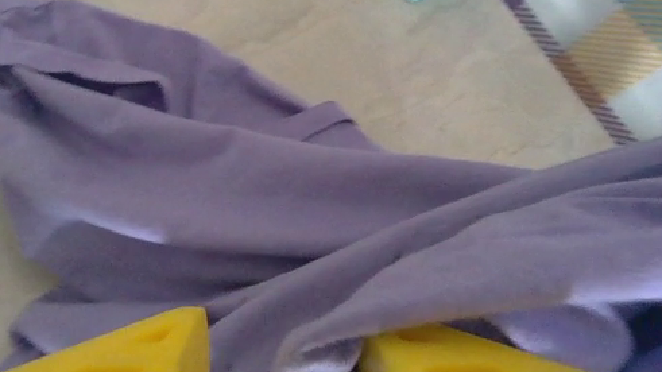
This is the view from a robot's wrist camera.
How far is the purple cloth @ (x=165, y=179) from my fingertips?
Roughly 22.1 centimetres.
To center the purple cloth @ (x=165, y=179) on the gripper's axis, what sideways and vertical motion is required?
Left 6.5 centimetres, down 8.4 centimetres.
